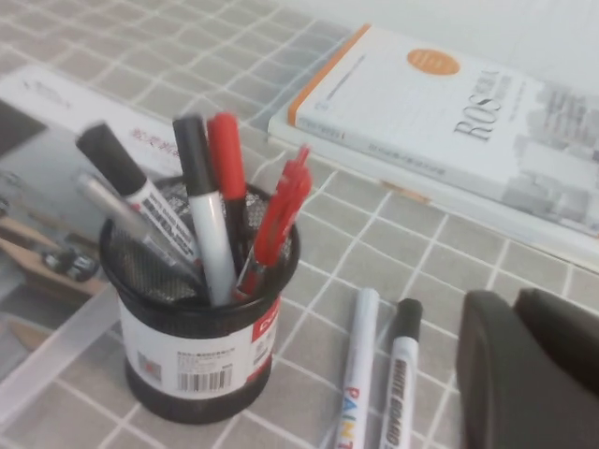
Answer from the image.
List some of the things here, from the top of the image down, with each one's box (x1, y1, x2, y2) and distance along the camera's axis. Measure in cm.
- white book: [287, 25, 599, 236]; 46.4 cm
- white book: [269, 106, 599, 270]; 42.0 cm
- red pen: [207, 113, 250, 273]; 26.9 cm
- white paint marker: [173, 115, 236, 306]; 27.3 cm
- white paint marker: [76, 123, 200, 266]; 23.8 cm
- red pen: [237, 147, 312, 299]; 26.2 cm
- silver pen: [76, 173, 204, 285]; 25.6 cm
- black mesh pen holder: [99, 178, 300, 424]; 26.0 cm
- white paint marker: [333, 288, 379, 449]; 30.3 cm
- white paint marker: [379, 298, 422, 449]; 31.5 cm

